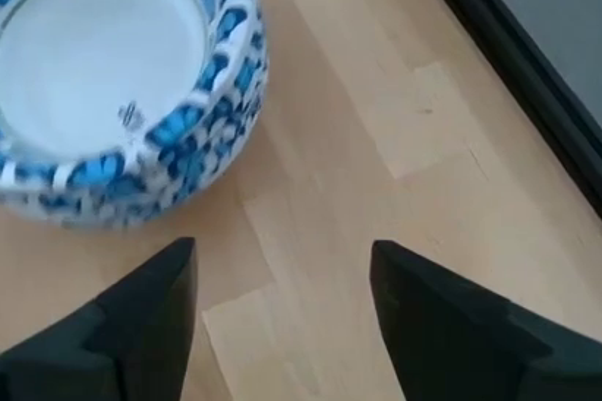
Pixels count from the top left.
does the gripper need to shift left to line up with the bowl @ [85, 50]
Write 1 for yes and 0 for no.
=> 1
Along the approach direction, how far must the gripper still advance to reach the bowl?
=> 176 millimetres
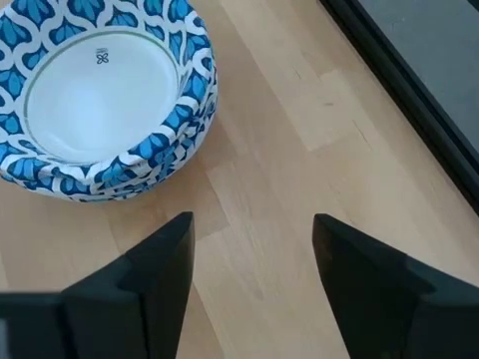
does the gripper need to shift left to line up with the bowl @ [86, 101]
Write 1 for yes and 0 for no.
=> 1
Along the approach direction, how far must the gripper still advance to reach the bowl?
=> 184 millimetres
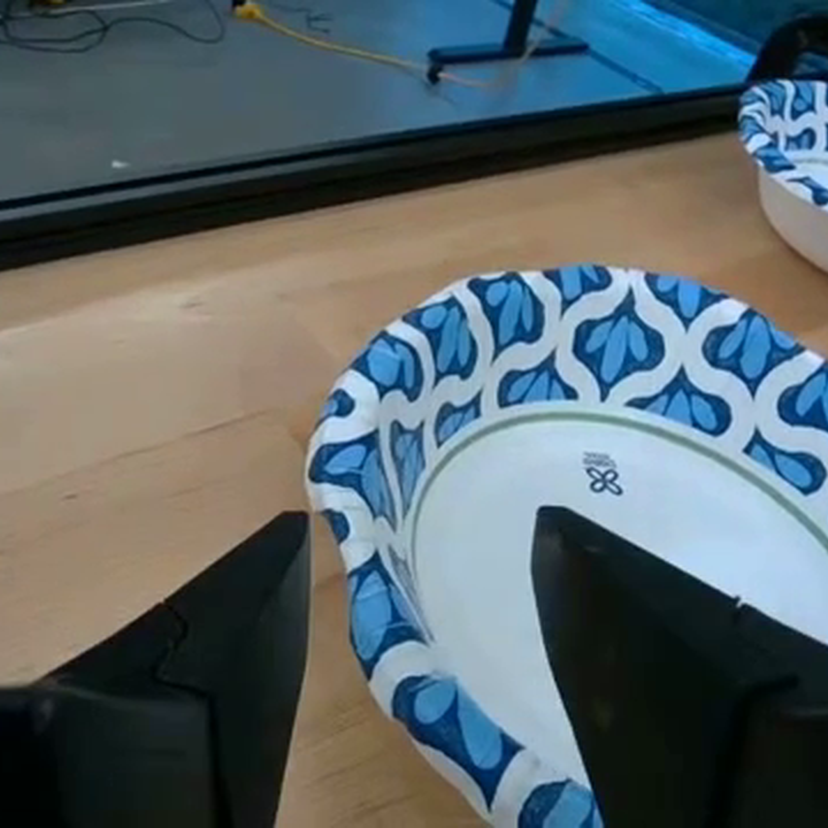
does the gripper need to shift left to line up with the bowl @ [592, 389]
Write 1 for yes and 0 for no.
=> 0
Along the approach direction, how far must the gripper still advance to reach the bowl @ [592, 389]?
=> 135 millimetres
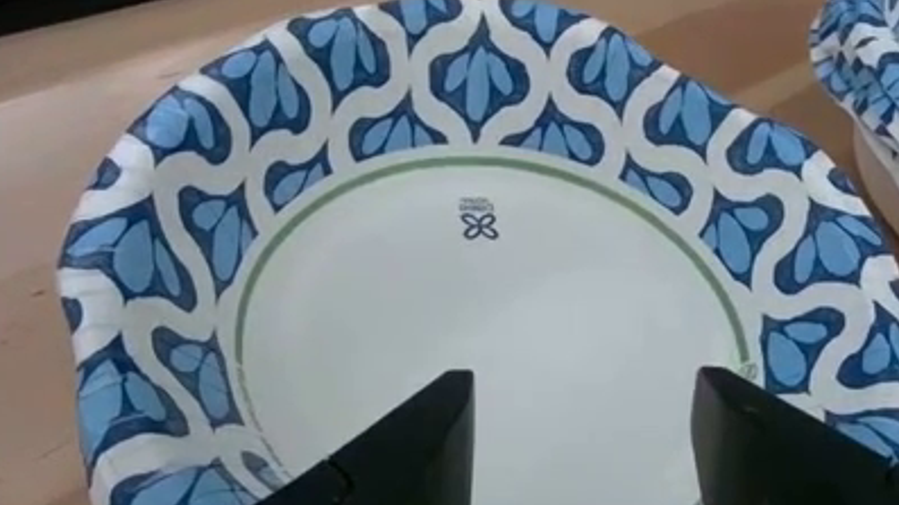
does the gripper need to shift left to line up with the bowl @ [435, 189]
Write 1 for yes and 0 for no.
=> 1
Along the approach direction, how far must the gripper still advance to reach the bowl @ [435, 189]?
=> 125 millimetres
